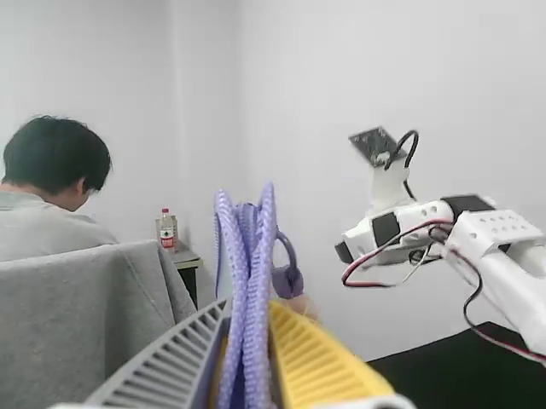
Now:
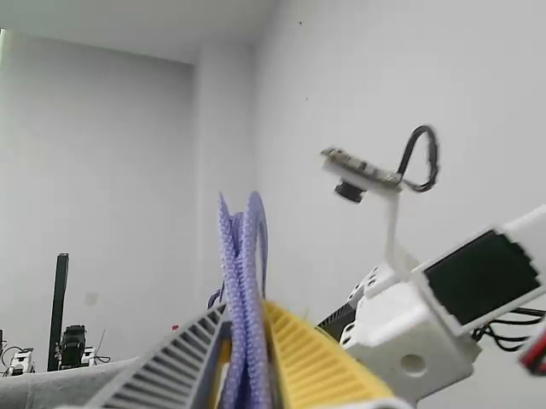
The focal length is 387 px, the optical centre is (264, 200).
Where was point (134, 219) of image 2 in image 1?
[105, 90]
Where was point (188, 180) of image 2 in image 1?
[159, 44]
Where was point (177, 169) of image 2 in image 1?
[146, 31]
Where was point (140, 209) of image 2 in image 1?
[110, 79]
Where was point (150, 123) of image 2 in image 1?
out of view
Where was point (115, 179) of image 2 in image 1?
[78, 44]
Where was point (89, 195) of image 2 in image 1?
[51, 64]
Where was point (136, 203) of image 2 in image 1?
[106, 72]
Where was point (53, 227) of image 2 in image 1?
[18, 100]
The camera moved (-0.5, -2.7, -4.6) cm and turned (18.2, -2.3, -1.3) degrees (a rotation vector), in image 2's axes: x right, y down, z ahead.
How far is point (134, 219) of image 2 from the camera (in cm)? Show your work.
In image 1: (105, 90)
Lens distortion: small
Without the rotation = (105, 90) rotated by (-18.2, 2.3, 1.3) degrees = (130, 213)
Shift in y = 213 - 219 = -6 px, too small to triangulate
Depth by eye ≈ 220.6 cm
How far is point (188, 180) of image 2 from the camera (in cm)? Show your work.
In image 1: (159, 44)
Lens distortion: small
Without the rotation = (159, 44) rotated by (-18.2, 2.3, 1.3) degrees = (184, 173)
Shift in y = 173 - 180 = -7 px, too small to triangulate
Depth by eye ≈ 227.6 cm
